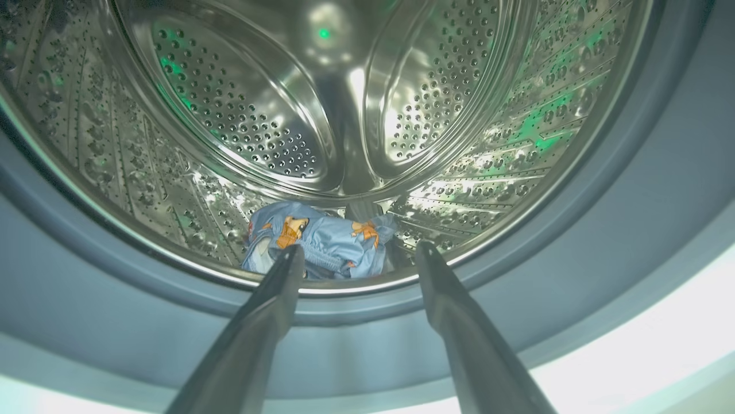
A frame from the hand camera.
Pixel 148,394 or pixel 563,313: which one is nearer the camera? Pixel 148,394 is the nearer one.
Please determine how far apart pixel 591,317 and pixel 148,394 are. Close to 20.8 cm.
distance from camera to pixel 591,317? Roughly 13.4 cm.
Tell me the distance from the camera to pixel 541,319. Around 15.0 cm.
